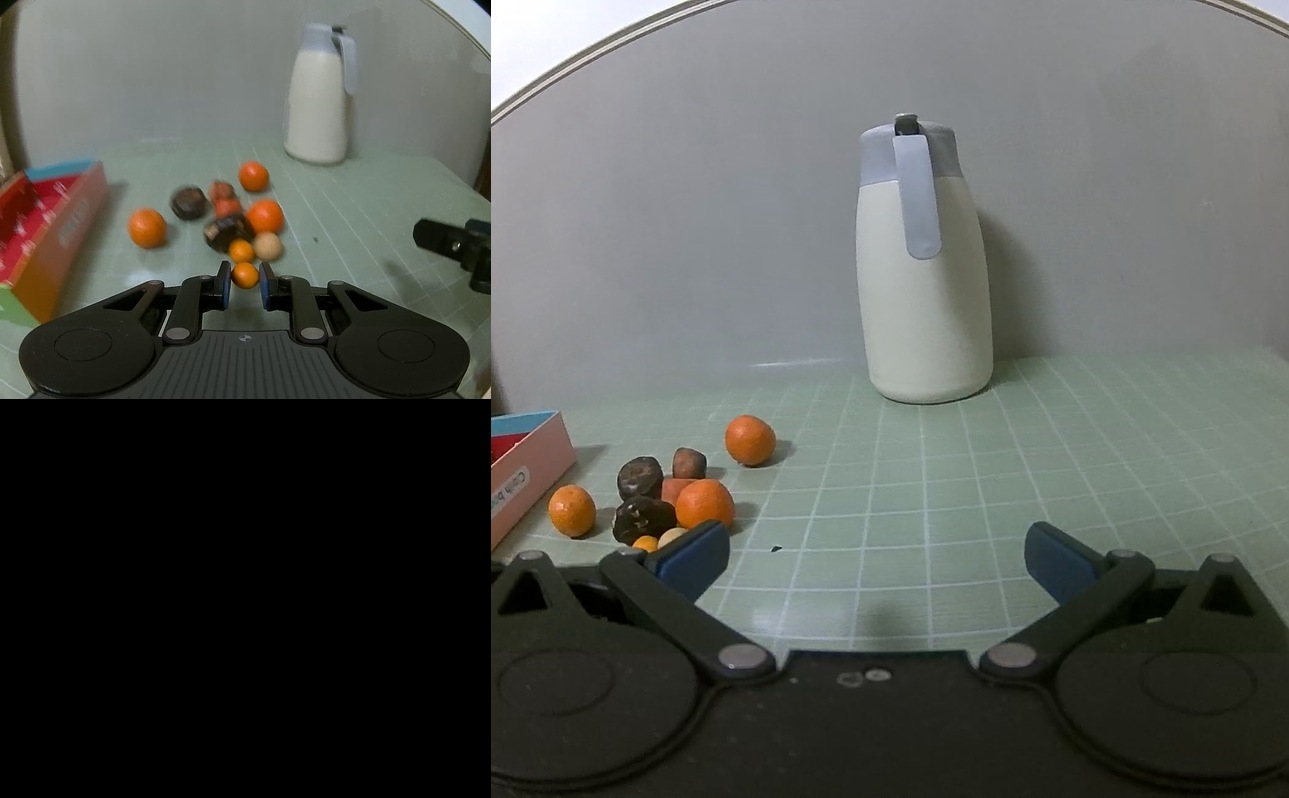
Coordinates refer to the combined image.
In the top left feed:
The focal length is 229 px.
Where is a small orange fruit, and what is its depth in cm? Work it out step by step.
Position in the image: (245, 275)
Endpoints: (245, 261), (245, 289)
Size in pixels = 289 - 261 = 28 px
Physical size ≈ 1.7 cm
Distance from the camera = focal length * physical size / size in pixels = 229 * 1.7 / 28 = 13.9 cm
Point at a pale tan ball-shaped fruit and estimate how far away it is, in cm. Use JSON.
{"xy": [268, 246], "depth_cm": 18.8}
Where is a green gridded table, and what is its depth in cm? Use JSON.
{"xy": [353, 215], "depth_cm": 27.1}
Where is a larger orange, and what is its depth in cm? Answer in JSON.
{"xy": [265, 216], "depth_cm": 21.1}
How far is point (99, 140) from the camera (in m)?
0.45
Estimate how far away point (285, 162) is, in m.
0.40
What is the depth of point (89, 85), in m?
0.37
